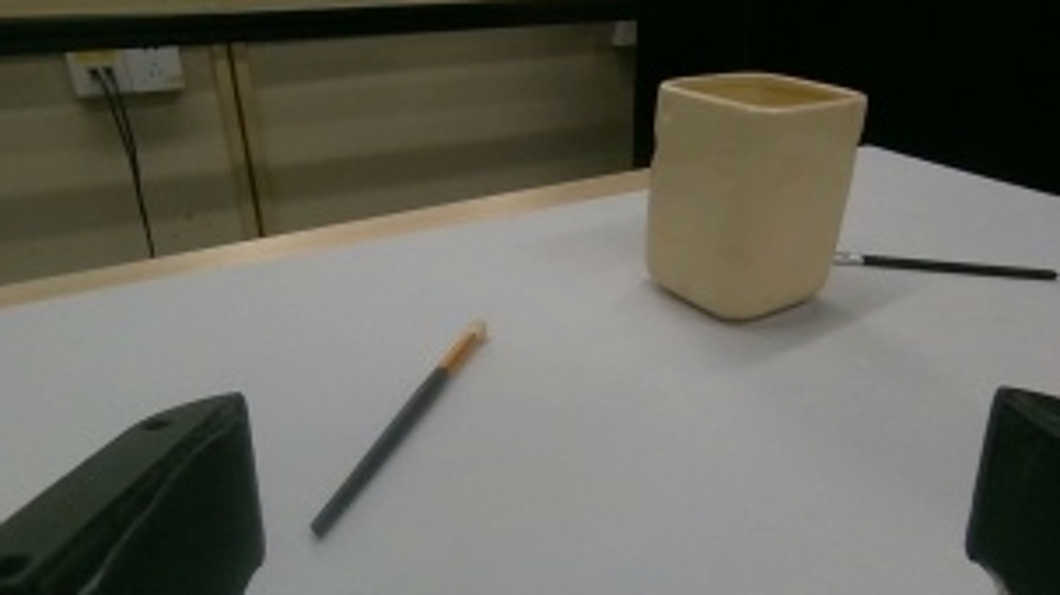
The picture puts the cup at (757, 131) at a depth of 340 millimetres.
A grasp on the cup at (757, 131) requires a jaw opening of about 98 millimetres.
